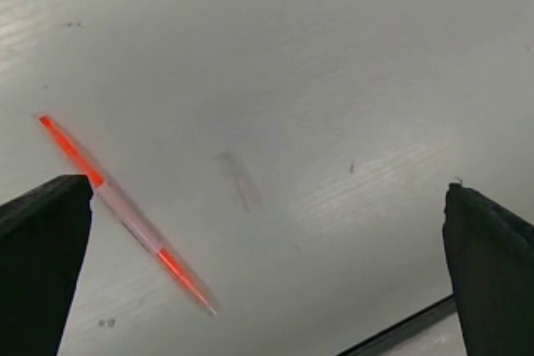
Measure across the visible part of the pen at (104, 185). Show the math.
True span ≈ 14.6 cm
Endpoints: (43, 115), (214, 312)
Span in the image = √((214 − 43)² + (312 − 115)²) = 261 px
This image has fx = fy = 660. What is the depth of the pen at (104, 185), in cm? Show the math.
Distance = focal length × true span ÷ span in the image = 660 × 14.6 ÷ 261 = 36.9 cm
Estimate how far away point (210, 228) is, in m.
0.369
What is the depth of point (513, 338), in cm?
10.2
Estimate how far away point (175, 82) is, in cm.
35.3
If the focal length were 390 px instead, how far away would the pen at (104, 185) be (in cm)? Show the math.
Distance = focal length × true span ÷ span in the image = 390 × 14.6 ÷ 261 = 21.8 cm
